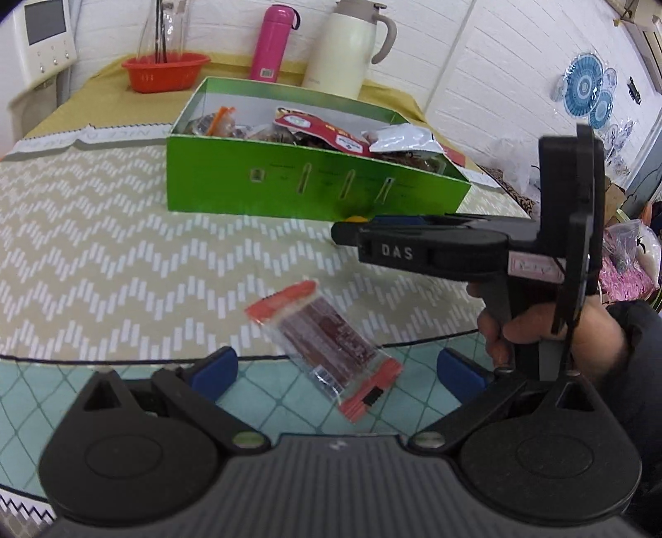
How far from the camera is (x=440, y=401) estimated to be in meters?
0.186

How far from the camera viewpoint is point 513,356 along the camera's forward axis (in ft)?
0.530

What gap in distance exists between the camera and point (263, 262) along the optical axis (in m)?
0.221

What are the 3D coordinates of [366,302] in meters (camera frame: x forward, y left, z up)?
(0.227, -0.018, -0.020)

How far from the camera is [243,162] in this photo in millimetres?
212

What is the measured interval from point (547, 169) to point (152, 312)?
0.232 m

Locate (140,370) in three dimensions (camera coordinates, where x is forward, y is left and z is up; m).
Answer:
(0.138, 0.111, -0.053)

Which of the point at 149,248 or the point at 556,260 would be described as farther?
the point at 149,248

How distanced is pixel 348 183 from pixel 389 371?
0.502ft

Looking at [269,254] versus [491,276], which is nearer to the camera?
[491,276]

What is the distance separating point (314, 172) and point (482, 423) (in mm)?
215

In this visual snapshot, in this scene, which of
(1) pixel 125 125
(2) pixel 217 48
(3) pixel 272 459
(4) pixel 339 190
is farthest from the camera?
(2) pixel 217 48

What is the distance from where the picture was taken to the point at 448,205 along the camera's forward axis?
0.973 feet

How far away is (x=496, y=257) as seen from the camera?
137 mm

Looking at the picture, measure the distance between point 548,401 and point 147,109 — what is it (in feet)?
1.798

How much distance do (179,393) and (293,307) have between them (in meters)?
0.131

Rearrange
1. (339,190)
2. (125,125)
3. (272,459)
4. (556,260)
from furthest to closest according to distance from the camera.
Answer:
(125,125) > (339,190) > (556,260) > (272,459)

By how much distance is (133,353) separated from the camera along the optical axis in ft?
0.467

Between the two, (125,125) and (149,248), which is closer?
(149,248)

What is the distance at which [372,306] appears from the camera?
0.741 ft

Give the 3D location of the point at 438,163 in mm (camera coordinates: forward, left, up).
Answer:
(329, -113, 129)

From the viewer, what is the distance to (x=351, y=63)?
1.764ft

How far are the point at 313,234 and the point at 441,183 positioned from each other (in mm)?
129
